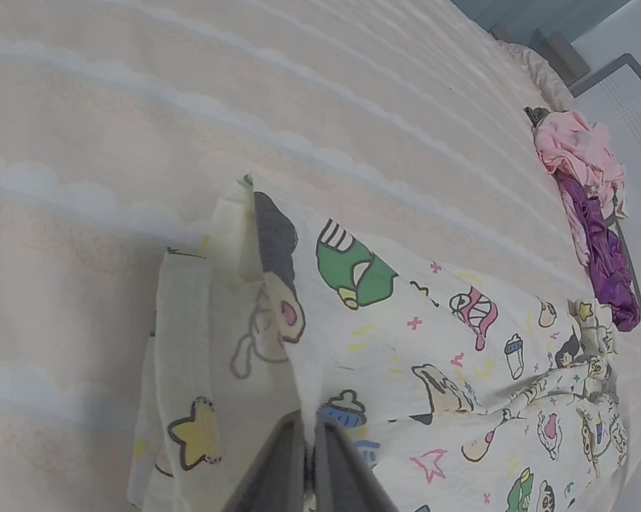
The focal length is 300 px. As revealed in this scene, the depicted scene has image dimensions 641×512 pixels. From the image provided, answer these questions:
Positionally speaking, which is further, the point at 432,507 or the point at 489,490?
the point at 489,490

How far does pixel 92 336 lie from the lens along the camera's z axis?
3.58 inches

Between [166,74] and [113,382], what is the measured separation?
16.3cm

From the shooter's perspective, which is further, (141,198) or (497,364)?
(497,364)

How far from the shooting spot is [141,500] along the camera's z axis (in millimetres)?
76

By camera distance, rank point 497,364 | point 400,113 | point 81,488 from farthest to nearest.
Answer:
point 400,113 > point 497,364 > point 81,488

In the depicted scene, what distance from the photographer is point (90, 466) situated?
0.073 metres

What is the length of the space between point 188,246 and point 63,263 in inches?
2.05

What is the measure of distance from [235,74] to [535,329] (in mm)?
309

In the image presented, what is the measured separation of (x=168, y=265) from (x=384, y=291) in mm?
100

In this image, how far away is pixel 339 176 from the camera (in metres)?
0.183

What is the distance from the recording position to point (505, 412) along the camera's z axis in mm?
163

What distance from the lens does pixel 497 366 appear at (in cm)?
18.7

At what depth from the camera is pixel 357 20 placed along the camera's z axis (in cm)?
30.0

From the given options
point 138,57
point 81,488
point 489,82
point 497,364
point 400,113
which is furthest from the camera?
point 489,82

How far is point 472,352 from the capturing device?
0.176 meters

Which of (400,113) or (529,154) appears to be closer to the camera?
(400,113)

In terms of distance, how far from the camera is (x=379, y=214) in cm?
18.8

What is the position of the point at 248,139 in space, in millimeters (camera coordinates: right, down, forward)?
(-40, -66, 159)

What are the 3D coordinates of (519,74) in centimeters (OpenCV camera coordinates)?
(62.8, -57.0, 75.6)

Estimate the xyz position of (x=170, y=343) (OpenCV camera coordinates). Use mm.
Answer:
(-49, 29, 89)

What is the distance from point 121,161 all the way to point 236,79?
95mm

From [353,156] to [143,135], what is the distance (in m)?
0.129
